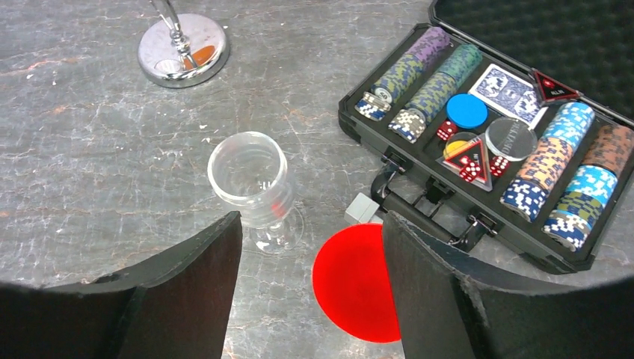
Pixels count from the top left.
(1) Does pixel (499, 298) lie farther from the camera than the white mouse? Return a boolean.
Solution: Not in this picture.
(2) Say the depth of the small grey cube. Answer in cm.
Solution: 38.5 cm.
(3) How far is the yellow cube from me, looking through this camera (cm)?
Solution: Yellow cube not visible.
